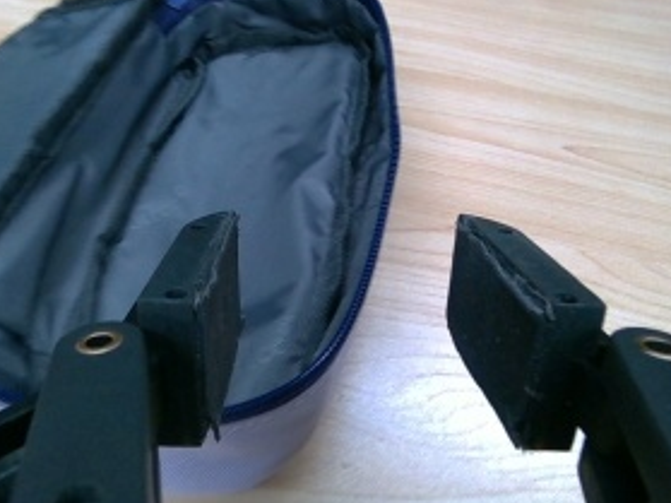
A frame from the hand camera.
estimated depth of pixel [669, 220] (mm) = 234
depth of pixel [256, 1] (mm) = 260
pixel [590, 27] distance to camera (mm) = 319
distance camera to pixel [337, 367] (mm) = 183
pixel [419, 51] camera depth (mm) = 295
camera proximity pixel [200, 123] vs pixel [462, 448] = pixel [462, 448]
